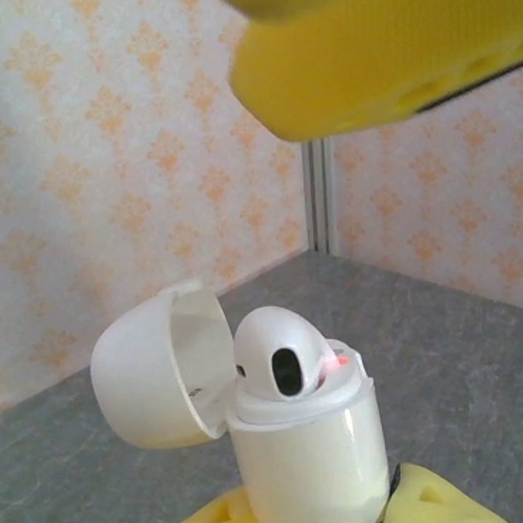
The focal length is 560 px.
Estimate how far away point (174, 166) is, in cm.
73.7
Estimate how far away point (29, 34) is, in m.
0.559
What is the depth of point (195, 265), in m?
0.809
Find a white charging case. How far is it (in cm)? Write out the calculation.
Location: (315, 461)
Edge pixels: (136, 308), (379, 514)
Apparent size = √((379 - 136)² + (514 - 308)²) = 319 px
Physical size ≈ 4.3 cm
Distance from the camera = focal length × physical size / apparent size = 560 × 4.3 / 319 = 7.5 cm
